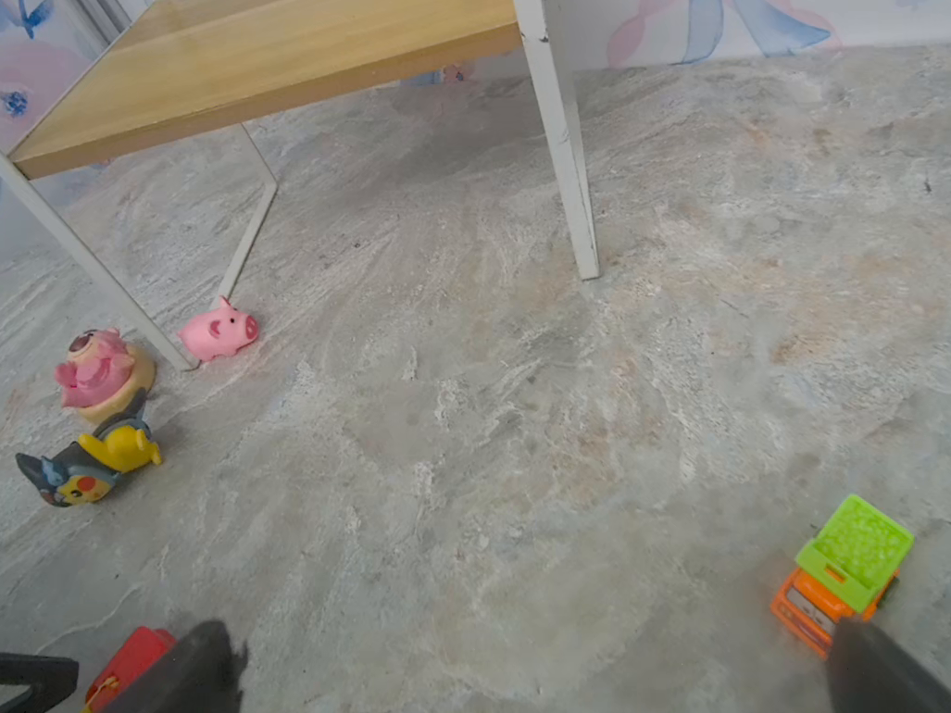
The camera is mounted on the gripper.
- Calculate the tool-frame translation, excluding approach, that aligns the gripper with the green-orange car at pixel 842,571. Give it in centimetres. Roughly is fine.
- right 11 centimetres; down 9 centimetres
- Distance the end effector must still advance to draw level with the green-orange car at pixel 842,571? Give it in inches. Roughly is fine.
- ~4 inches
